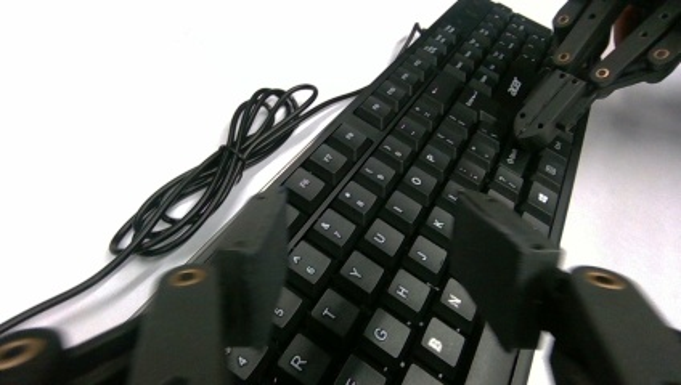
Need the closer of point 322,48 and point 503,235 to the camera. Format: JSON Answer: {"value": "point 503,235"}
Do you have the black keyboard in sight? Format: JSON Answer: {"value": true}
